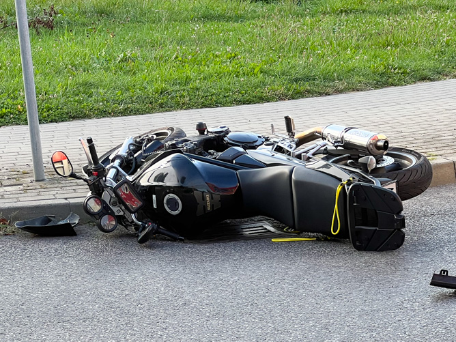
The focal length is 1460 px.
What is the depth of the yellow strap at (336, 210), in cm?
988.3
